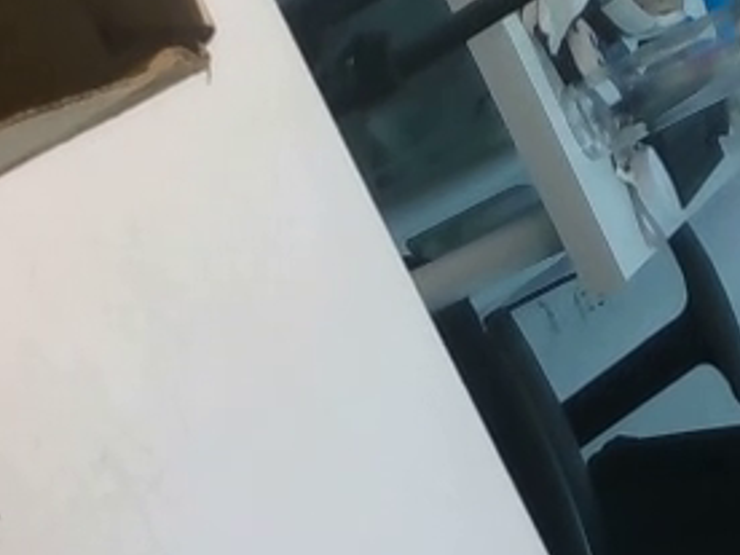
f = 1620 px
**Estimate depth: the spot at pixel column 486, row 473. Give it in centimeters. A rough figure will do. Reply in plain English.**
Approximately 75 cm.

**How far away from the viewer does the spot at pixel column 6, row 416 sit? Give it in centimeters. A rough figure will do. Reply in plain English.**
44 cm or so.

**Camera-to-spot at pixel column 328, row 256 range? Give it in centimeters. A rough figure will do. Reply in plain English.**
Estimated at 69 cm.

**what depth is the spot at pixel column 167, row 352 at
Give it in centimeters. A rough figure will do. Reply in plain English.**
The spot at pixel column 167, row 352 sits about 53 cm away.

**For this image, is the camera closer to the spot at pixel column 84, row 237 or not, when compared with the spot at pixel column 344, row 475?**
yep

